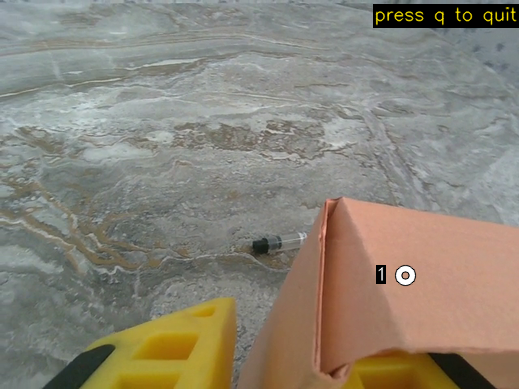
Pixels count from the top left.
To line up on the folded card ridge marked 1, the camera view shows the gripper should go up.
